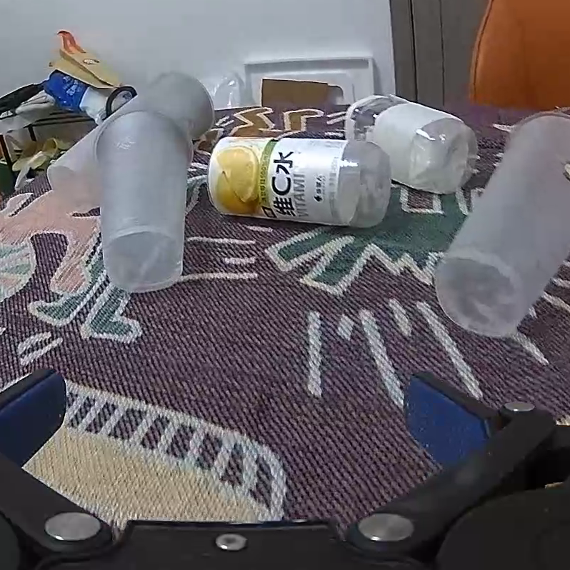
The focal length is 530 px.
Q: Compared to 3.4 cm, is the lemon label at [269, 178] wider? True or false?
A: True
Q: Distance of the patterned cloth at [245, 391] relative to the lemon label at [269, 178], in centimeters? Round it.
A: Looks like 16 cm.
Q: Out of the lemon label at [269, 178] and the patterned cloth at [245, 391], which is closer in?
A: The patterned cloth is nearer.
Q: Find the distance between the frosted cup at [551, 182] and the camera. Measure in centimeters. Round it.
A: Close to 27 cm.
